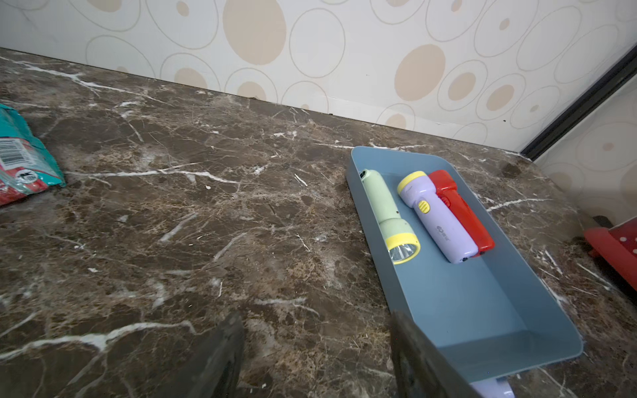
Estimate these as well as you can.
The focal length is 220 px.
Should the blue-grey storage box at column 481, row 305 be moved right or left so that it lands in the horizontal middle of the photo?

left

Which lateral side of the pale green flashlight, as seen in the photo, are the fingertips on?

left

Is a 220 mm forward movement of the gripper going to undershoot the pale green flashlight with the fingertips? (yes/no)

no

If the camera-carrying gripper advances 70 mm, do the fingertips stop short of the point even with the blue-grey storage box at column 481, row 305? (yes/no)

yes

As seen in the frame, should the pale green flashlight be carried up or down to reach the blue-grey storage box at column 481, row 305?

down

